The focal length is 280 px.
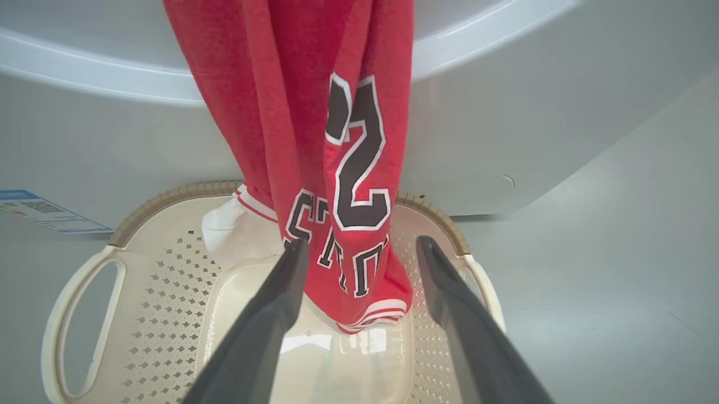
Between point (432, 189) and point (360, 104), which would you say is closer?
point (360, 104)

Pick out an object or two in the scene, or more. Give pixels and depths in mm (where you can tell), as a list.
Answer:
- clothes (314,139): 141 mm
- basket (163,315): 246 mm
- blue label (40,210)

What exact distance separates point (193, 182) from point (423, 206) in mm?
192

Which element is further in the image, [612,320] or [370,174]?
[612,320]

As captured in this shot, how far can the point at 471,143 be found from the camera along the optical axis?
0.691ft

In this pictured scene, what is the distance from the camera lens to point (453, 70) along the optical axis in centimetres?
14.3

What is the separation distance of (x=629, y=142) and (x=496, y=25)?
1.829ft

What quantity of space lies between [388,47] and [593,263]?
17.47 inches

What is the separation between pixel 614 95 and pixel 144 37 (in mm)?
279

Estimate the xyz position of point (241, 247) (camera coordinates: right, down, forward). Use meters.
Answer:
(-0.123, 0.032, 0.289)

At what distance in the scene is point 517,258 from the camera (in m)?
0.372

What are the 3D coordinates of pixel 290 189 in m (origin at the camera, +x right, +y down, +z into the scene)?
(-0.037, -0.015, 0.152)

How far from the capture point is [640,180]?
1.481 ft

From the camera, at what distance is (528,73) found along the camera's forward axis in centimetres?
15.0

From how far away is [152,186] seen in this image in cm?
22.8

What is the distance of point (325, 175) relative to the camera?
13.5 centimetres

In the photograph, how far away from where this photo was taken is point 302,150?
146mm

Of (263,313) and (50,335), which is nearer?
(263,313)
